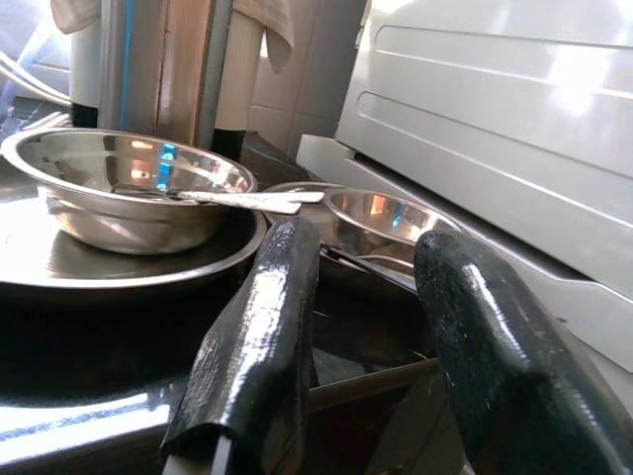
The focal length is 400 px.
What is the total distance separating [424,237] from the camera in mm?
94

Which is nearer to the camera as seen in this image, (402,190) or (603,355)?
(603,355)

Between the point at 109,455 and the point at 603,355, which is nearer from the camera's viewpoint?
the point at 109,455

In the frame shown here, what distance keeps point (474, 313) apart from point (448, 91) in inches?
16.62

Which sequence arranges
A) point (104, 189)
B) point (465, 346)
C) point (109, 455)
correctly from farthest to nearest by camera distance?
point (104, 189) → point (109, 455) → point (465, 346)

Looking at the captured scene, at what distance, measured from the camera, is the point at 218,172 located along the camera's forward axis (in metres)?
0.30

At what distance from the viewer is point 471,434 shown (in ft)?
0.22

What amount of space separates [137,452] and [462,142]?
394 mm

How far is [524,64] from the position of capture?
14.44 inches

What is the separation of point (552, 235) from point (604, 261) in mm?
45

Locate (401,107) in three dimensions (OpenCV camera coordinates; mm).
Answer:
(107, -158, 494)

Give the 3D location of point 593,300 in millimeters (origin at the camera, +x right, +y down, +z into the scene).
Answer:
(223, 55, 311)

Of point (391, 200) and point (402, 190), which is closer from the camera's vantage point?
point (391, 200)

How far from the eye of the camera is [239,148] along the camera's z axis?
0.55 meters

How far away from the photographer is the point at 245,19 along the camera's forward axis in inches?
18.27

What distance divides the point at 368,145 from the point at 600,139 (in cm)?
28.1

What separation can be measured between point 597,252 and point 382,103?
0.32m

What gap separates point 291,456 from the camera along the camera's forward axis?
0.210 feet

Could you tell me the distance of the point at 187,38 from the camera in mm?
357

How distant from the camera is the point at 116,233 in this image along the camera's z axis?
0.22 m

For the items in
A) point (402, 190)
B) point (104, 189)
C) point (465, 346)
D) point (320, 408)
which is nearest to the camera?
point (465, 346)

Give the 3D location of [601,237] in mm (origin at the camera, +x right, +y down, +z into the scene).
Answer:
(229, 5, 311)

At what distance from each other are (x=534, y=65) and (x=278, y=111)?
1.559ft
